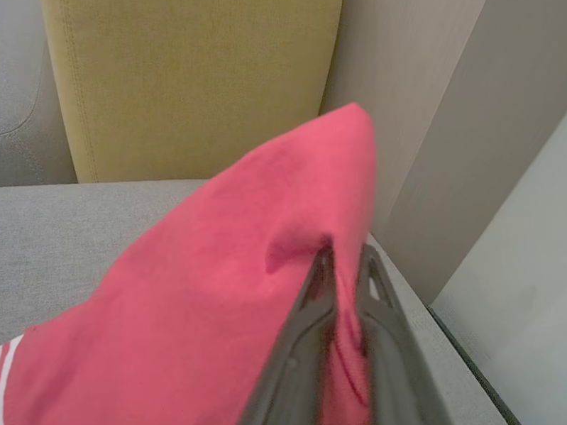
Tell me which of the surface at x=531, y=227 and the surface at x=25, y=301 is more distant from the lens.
The surface at x=531, y=227
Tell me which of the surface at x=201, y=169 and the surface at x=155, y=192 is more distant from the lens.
The surface at x=201, y=169
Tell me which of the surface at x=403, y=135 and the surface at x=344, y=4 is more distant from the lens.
The surface at x=344, y=4
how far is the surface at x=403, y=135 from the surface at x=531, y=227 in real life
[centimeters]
About 23.5 centimetres
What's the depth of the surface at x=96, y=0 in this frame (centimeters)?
About 33.8 centimetres
